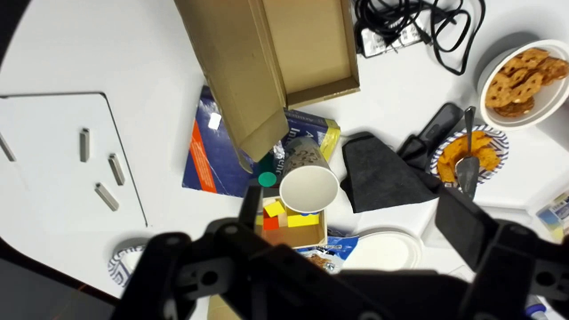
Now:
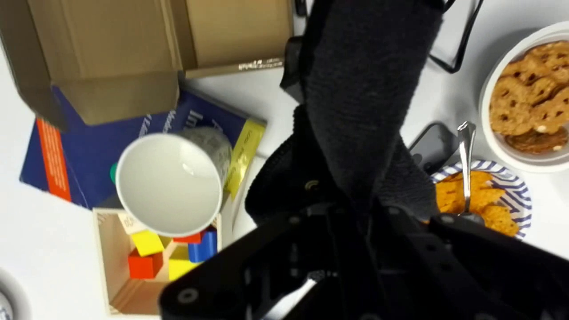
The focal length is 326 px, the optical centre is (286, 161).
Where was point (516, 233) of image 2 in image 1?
[498, 164]
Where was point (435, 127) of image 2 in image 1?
[448, 106]
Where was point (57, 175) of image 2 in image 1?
[206, 179]
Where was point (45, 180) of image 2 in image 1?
[199, 183]
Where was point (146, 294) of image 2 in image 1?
[276, 235]
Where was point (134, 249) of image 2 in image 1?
[266, 214]
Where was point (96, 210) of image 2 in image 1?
hidden
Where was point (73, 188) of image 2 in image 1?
[217, 185]
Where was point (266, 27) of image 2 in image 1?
[332, 60]
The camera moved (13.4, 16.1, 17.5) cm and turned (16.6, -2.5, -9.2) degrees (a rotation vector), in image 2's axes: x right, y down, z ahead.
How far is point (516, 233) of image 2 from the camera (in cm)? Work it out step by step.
Match in image 1: (498, 164)
Lens distortion: small
Corrected for the turn = (498, 164) rotated by (-16.6, 2.5, 9.2) degrees = (522, 302)
Shift in y = 302 - 233 = 69 px
Pixels from centre = 302 - 161 = 141 px
Depth = (focal length * move down - pixels from centre * move ahead) / shift = (326 * 16.1 - 141 * 17.5) / 69 = (5248.6 - 2467.5) / 69 = 2781.1 / 69 = 40.3 cm
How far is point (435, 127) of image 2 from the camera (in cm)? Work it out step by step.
Match in image 1: (448, 106)
Lens distortion: small
Corrected for the turn = (448, 106) rotated by (-16.6, 2.5, 9.2) degrees = (466, 229)
Shift in y = 229 - 127 = 102 px
Pixels from centre = 229 - 161 = 68 px
Depth = (focal length * move down - pixels from centre * move ahead) / shift = (326 * 16.1 - 68 * 17.5) / 102 = (5248.6 - 1190) / 102 = 4058.6 / 102 = 39.8 cm
